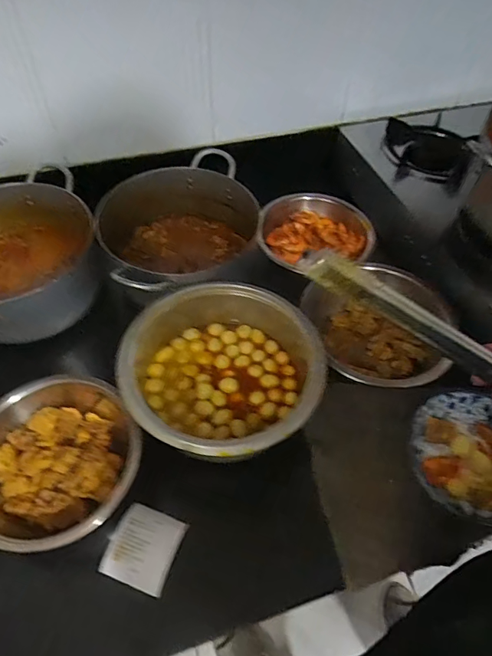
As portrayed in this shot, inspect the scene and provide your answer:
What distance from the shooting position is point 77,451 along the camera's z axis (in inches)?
22.59

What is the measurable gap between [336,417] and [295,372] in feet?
0.33

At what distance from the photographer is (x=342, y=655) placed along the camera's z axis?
43.38 inches

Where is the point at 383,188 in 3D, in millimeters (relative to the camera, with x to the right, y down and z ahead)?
(273, -276, 865)

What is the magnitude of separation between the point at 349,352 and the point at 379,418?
0.380 ft

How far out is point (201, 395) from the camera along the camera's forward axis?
24.83 inches

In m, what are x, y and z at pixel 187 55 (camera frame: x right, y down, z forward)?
(-0.122, -0.569, 0.909)

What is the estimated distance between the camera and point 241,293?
2.186ft

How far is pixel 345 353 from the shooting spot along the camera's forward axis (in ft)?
2.38

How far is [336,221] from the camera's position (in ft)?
2.87

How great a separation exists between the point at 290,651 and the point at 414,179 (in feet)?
3.79

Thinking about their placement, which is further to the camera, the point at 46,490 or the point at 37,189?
the point at 37,189

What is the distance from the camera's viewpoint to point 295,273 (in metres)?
0.76

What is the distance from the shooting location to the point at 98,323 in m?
0.86

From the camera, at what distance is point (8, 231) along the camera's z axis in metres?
0.81

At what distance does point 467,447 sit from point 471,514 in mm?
89

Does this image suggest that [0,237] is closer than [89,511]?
No

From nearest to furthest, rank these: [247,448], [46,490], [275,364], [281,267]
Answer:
1. [247,448]
2. [46,490]
3. [275,364]
4. [281,267]

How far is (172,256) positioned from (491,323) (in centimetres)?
57.0

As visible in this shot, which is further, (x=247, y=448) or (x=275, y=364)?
(x=275, y=364)

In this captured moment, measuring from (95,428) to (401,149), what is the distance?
2.842 feet

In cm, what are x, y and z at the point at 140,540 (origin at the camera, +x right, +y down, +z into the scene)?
(-13.6, 27.4, 56.1)

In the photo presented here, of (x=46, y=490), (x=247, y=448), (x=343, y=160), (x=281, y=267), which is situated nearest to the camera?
(x=247, y=448)
